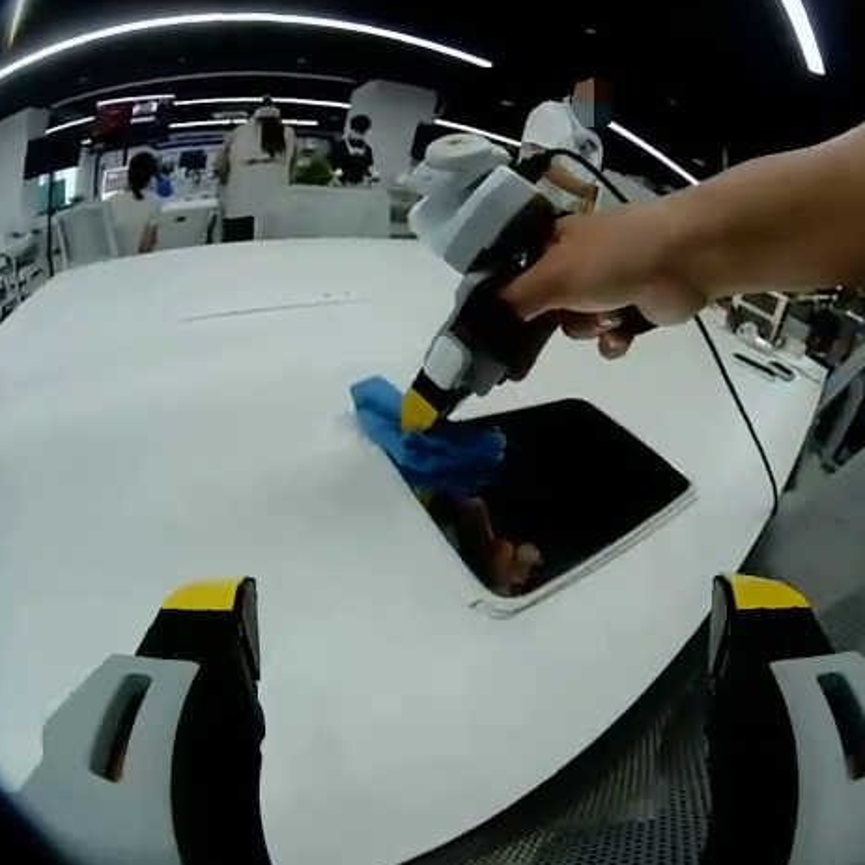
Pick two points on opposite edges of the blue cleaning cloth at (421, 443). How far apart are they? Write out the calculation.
Actual span ≈ 11.8 cm
Edges: (358, 415), (494, 476)
Apparent span = √((494 - 358)² + (476 - 415)²) = 149 px
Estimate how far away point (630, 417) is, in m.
0.445
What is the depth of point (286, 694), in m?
0.138
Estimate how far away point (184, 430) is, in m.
0.270
